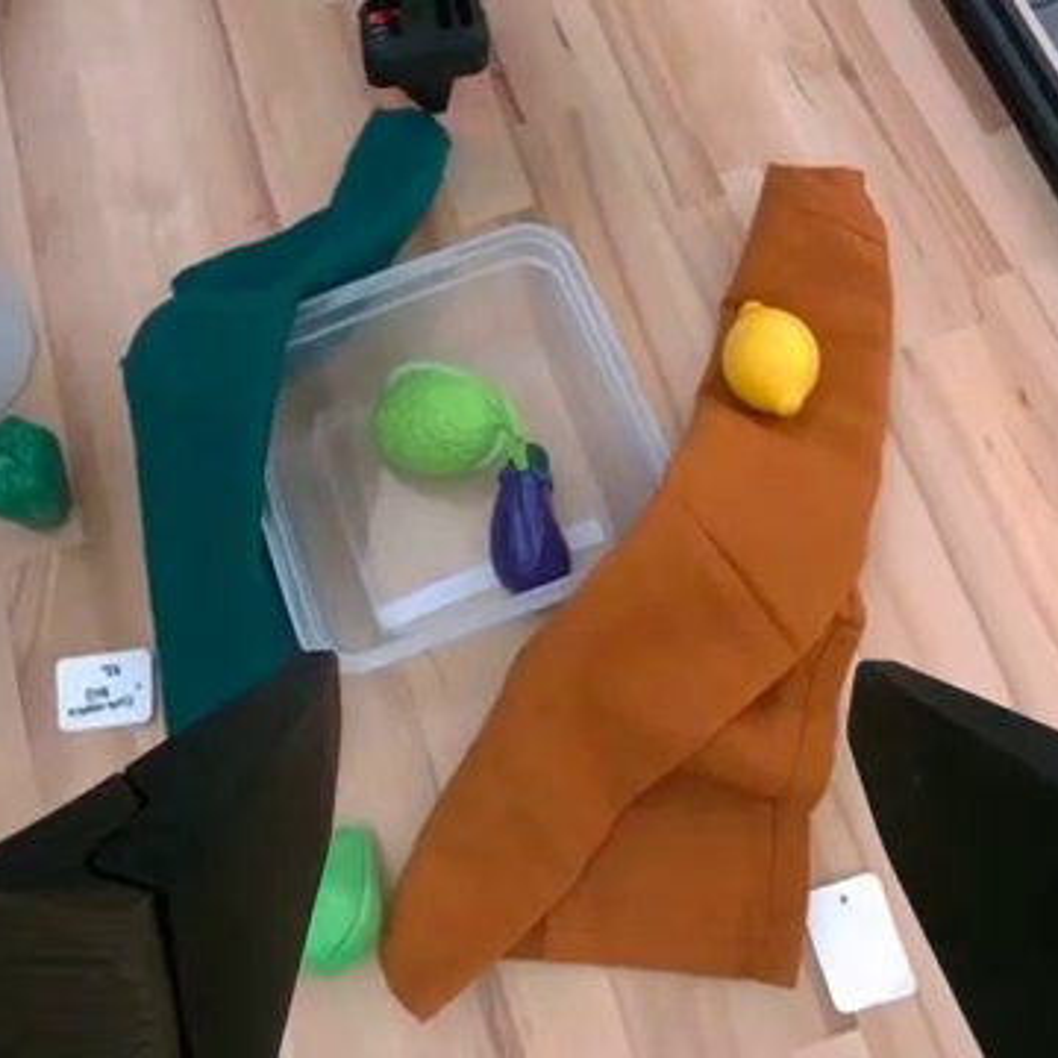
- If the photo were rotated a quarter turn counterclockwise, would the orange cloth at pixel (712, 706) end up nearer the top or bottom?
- Top
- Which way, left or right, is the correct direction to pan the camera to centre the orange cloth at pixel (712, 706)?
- Right
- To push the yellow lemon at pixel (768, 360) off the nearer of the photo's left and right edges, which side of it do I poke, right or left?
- Left
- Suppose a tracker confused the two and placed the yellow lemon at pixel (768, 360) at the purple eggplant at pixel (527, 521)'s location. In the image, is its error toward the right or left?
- Left
